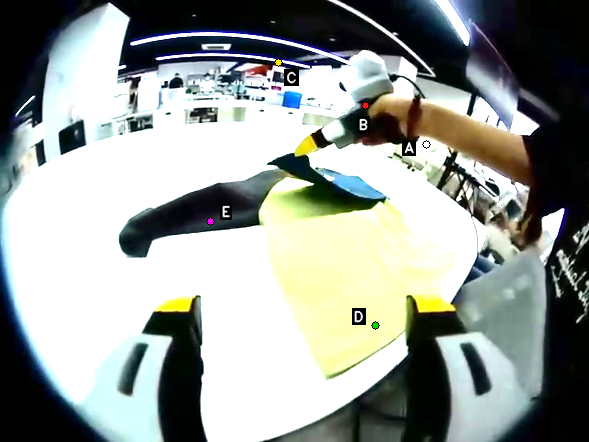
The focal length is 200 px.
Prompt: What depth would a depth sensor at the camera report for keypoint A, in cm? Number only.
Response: 370.8

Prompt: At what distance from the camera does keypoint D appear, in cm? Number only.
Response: 19.3

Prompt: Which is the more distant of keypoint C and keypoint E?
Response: keypoint C

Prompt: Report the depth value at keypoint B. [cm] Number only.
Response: 22.2

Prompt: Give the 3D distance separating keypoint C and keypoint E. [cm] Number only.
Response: 698.6

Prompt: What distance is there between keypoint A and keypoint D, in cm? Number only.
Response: 491.4

